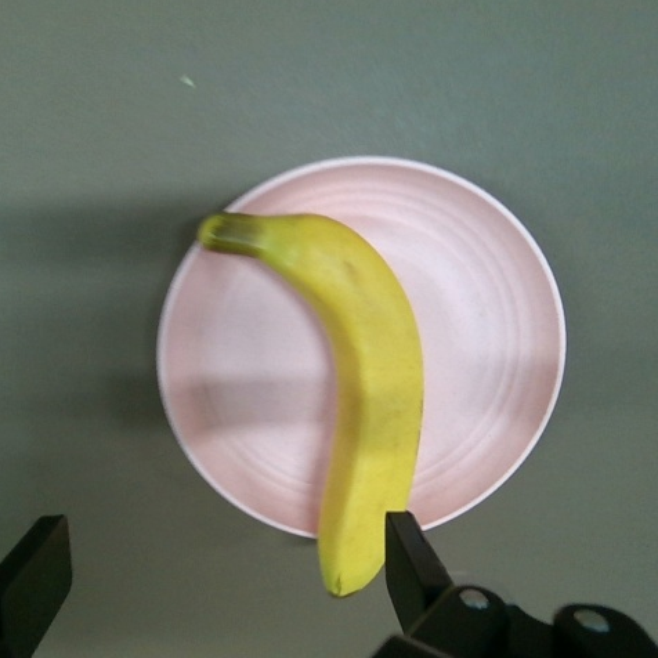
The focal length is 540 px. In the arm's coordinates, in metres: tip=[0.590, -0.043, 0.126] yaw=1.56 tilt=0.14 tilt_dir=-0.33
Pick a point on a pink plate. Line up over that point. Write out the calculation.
Pink plate: at (246, 367)
Going straight down, the gripper lands at: (250, 382)
Gap right in the picture ~ -0.002 m
Gap up in the picture ~ 0.009 m
Picture right, in the arm's axes = (cos(yaw), sin(yaw)) = (cos(1.56), sin(1.56)) = (0.011, 1.000)
Picture up, in the arm's axes = (-sin(yaw), cos(yaw)) = (-1.000, 0.011)
Move = gap right * picture right + gap up * picture up = -0.002 * (0.011, 1.000) + 0.009 * (-1.000, 0.011) = (-0.009, -0.002) m
New position = tip + move = (0.590, -0.043) + (-0.009, -0.002) = (0.581, -0.045) m
Distance to move = sqrt((-0.009)**2 + (-0.002)**2) = 0.009 m
Lined up to begin with (within 0.02 m)? 0.009 < 0.02, so yes
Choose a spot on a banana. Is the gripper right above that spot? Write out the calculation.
Banana: at (335, 270)
Going straight down, the gripper lands at: (250, 382)
Gap right in the picture ~ 0.040 m
Gap up in the picture ~ 0.063 m
Picture right, in the arm's axes = (cos(yaw), sin(yaw)) = (cos(1.56), sin(1.56)) = (0.011, 1.000)
Picture up, in the arm's axes = (-sin(yaw), cos(yaw)) = (-1.000, 0.011)
Move = gap right * picture right + gap up * picture up = 0.040 * (0.011, 1.000) + 0.063 * (-1.000, 0.011) = (-0.063, 0.041) m
New position = tip + move = (0.590, -0.043) + (-0.063, 0.041) = (0.527, -0.002) m
Distance to move = sqrt((-0.063)**2 + 0.041**2) = 0.075 m
Lined up (within 0.02 m)? 0.075 >= 0.02, so no
